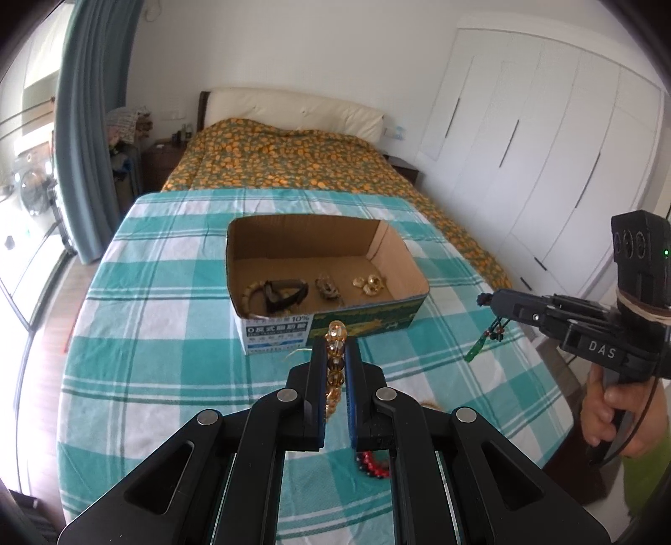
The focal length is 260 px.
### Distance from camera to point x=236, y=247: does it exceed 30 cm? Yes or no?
Yes.

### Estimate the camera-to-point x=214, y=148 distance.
About 160 cm.

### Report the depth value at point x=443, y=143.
About 230 cm.

